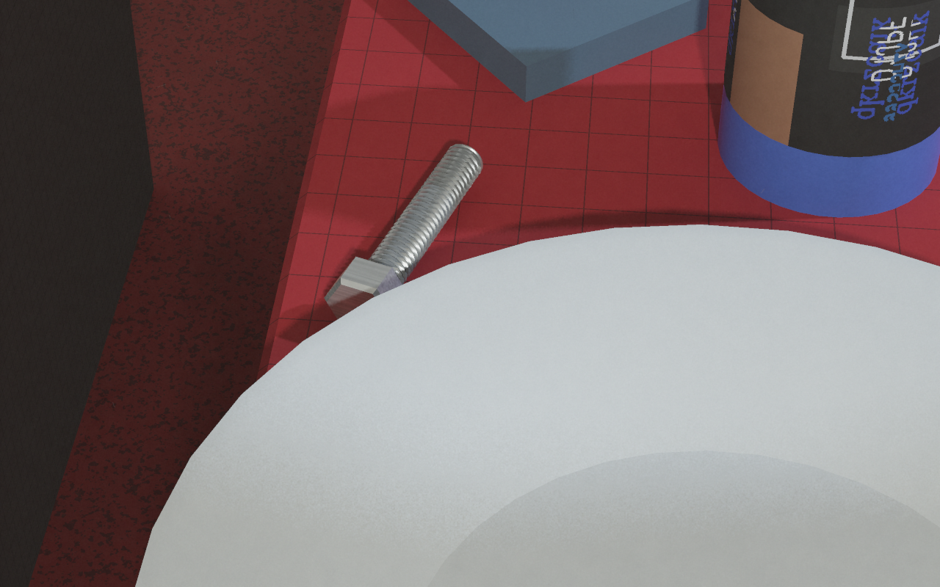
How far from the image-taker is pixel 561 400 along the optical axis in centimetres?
34.8

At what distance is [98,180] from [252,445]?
3.365 ft

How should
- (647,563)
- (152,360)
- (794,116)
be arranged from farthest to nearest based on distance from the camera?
(152,360), (794,116), (647,563)

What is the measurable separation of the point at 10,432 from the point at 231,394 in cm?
20.6

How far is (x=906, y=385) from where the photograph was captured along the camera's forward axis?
1.139ft

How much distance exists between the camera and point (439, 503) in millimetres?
334

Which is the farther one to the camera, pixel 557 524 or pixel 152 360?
pixel 152 360

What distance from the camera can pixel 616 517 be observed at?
1.101 feet

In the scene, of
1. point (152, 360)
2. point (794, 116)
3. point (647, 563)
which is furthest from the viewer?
point (152, 360)

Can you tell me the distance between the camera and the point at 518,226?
396mm

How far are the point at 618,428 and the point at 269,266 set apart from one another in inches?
43.08

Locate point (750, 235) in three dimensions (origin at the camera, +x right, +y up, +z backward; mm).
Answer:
(50, 10, -362)

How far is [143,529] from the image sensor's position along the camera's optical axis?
1249 millimetres

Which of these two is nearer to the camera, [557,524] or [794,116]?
[557,524]

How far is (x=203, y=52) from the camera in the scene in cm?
161.7

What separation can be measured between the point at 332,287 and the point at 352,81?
74mm

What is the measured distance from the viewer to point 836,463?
0.344 metres

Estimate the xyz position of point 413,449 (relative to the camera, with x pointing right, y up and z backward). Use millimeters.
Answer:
(-9, -26, -337)

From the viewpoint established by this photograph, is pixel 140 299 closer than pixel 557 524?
No

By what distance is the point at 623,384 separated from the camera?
1.151ft

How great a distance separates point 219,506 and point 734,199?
13.5 centimetres

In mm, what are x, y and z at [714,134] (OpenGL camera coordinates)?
(50, 32, -418)

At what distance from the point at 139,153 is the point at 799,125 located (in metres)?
1.092
